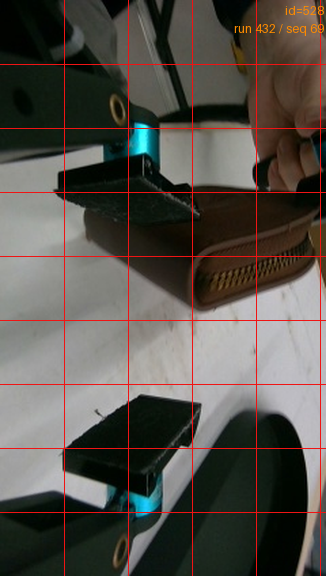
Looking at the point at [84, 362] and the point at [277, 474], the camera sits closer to the point at [84, 362].
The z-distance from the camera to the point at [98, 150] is 22.5 cm.
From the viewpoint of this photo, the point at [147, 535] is 20.6 cm away.
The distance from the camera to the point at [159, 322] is 24.6 cm.
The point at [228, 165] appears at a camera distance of 37.3 cm.
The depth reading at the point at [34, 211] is 18.3 cm.
